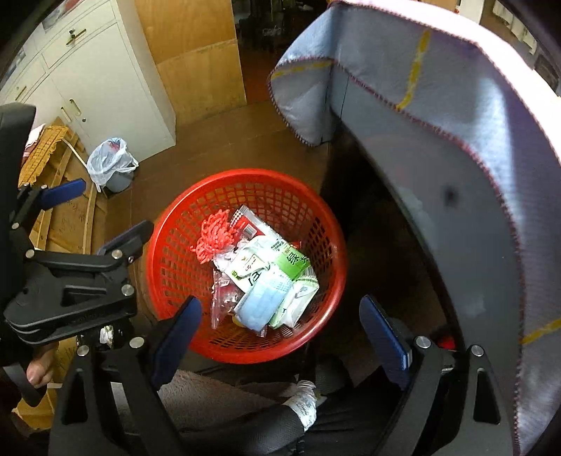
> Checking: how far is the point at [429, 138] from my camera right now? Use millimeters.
87 mm
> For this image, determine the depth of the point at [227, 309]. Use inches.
10.0 in
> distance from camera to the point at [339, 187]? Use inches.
10.7 in
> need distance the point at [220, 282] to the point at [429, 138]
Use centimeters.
25.2 cm
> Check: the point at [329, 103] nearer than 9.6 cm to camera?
no
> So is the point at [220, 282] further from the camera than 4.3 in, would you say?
yes
